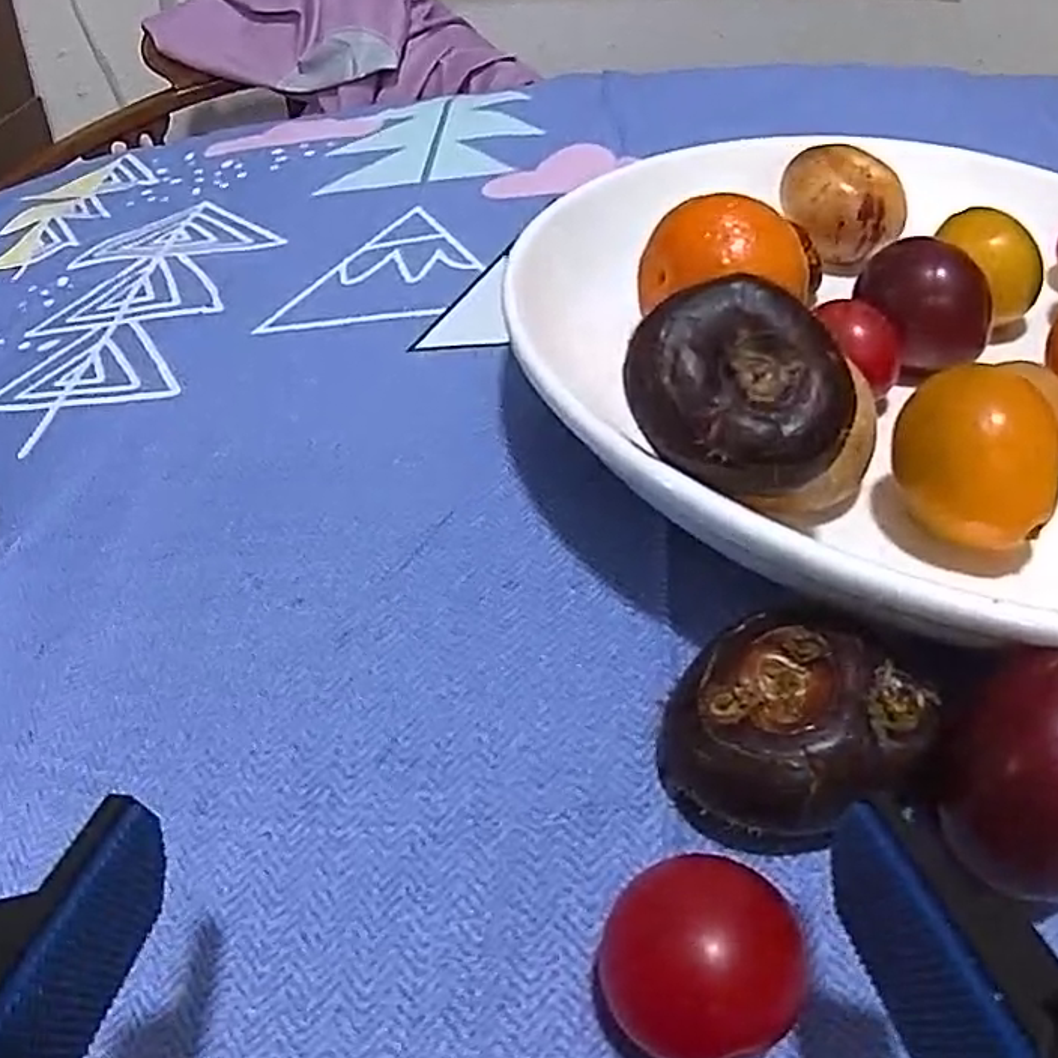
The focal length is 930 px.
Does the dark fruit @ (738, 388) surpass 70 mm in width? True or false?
false
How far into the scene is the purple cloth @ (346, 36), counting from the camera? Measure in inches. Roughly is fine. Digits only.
35
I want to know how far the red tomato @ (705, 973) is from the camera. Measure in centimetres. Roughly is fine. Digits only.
11
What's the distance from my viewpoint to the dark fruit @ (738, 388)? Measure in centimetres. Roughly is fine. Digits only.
16
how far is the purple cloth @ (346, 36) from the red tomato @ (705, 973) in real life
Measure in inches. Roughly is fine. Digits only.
40
